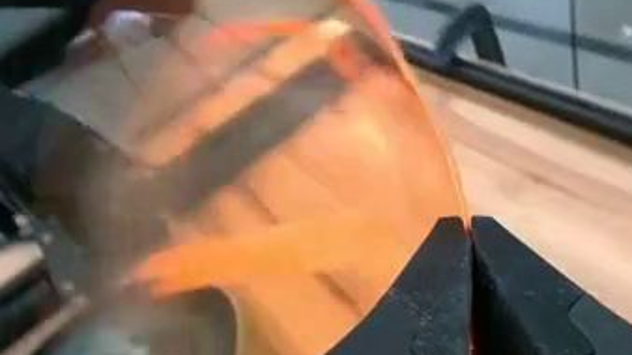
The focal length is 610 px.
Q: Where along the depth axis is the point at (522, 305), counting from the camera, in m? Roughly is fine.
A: About 0.07 metres
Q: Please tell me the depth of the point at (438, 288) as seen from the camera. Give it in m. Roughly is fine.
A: About 0.08 metres
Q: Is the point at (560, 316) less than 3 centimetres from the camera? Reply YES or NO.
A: NO
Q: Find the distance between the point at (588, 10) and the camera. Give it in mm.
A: About 2129 millimetres
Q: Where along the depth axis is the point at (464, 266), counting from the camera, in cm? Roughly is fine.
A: About 8 centimetres
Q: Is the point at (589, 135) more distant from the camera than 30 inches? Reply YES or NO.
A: NO
